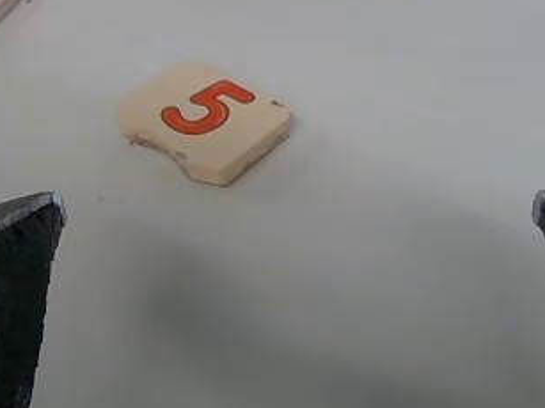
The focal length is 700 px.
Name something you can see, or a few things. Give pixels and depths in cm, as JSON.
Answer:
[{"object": "loose number tile", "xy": [203, 119], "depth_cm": 15.5}]

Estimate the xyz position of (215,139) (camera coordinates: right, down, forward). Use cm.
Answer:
(-1.3, -1.4, 15.1)

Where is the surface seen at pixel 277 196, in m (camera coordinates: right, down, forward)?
(0.001, -0.002, 0.144)

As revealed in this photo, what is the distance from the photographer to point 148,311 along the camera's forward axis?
0.407 ft

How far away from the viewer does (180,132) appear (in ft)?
0.500

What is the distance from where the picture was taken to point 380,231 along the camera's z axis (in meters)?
0.137

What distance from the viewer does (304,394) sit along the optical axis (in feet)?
0.376

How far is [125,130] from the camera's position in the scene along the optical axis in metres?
0.156

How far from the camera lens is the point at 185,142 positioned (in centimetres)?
15.0

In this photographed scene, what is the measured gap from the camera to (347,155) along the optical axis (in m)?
0.152

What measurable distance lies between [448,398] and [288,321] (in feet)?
0.096

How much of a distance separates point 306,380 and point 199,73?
0.084 metres

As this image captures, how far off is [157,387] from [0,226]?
46 mm

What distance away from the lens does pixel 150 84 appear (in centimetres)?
16.5
